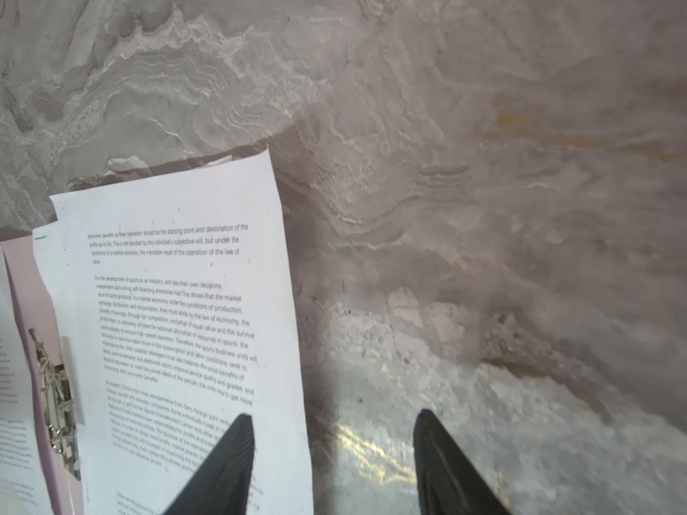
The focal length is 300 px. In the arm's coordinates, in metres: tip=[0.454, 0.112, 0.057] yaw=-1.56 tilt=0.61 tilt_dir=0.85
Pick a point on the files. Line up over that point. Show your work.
Files: at (181, 322)
Where the gripper would land: (367, 375)
Error right in the image ~ -0.113 m
Error up in the image ~ 0.010 m
Image right, in the arm's axes = (cos(yaw), sin(yaw)) = (cos(-1.56), sin(-1.56)) = (0.011, -1.000)
Image up, in the arm's axes = (-sin(yaw), cos(yaw)) = (1.000, 0.011)
Move = error right * image right + error up * image up = -0.113 * (0.011, -1.000) + 0.010 * (1.000, 0.011) = (0.009, 0.113) m
New position = tip + move = (0.454, 0.112) + (0.009, 0.113) = (0.463, 0.225) m
Distance to move = sqrt(0.009**2 + 0.113**2) = 0.113 m
Lined up already (within 0.02 m)? 0.113 >= 0.02, so no
